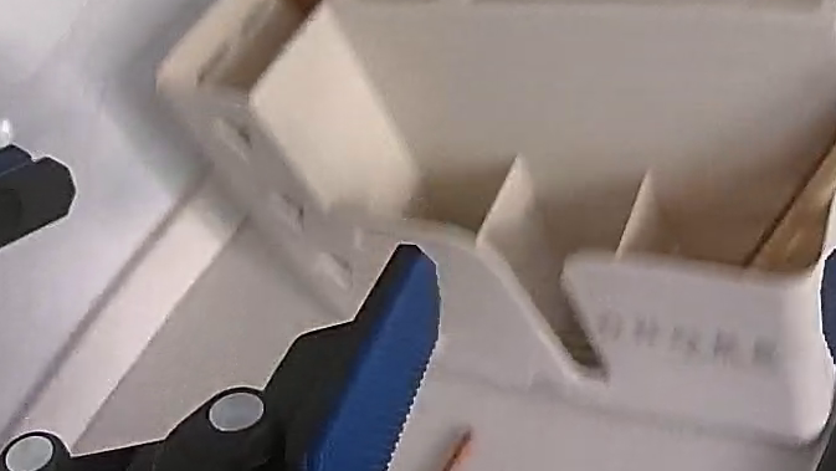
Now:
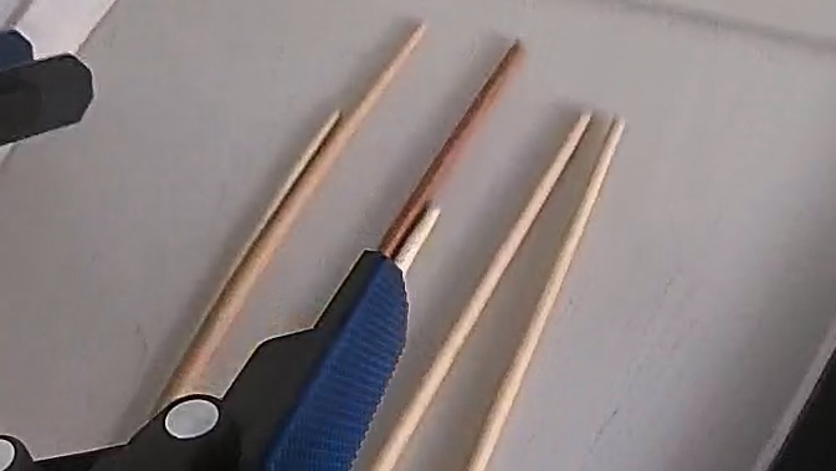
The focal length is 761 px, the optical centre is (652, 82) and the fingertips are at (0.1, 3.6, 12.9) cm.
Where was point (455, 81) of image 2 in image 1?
[424, 459]
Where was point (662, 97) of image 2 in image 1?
out of view
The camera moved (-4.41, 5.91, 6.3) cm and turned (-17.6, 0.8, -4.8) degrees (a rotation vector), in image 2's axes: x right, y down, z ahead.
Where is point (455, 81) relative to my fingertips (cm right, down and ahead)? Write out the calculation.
In image 1: (424, 459)
Lens distortion: too large to triangulate
Depth by eye ~ 25.5 cm
Right of the camera ~ -6.8 cm
Down from the camera ~ 0.0 cm
Offset = (right, down, depth) - fingertips = (-6.8, 0.0, 25.5) - (0.1, 3.6, 12.9) = (-6.9, -3.6, 12.6) cm
If I closed now, would that point be between the fingertips? no
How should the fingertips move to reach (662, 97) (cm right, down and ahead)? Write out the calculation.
In image 1: out of view, so can't triangulate
Depth by eye ~ 24.3 cm
Right of the camera = (x - centre x) * depth / focal length = (662 - 652) * 24.3 / 761 = 0.3 cm
Down from the camera = (y - centre y) * depth / focal length = (97 - 82) * 24.3 / 761 = 0.5 cm
Offset = (right, down, depth) - fingertips = (0.3, 0.5, 24.3) - (0.1, 3.6, 12.9) = (0.2, -3.1, 11.4) cm
If I closed now, would that point be between the fingertips? no
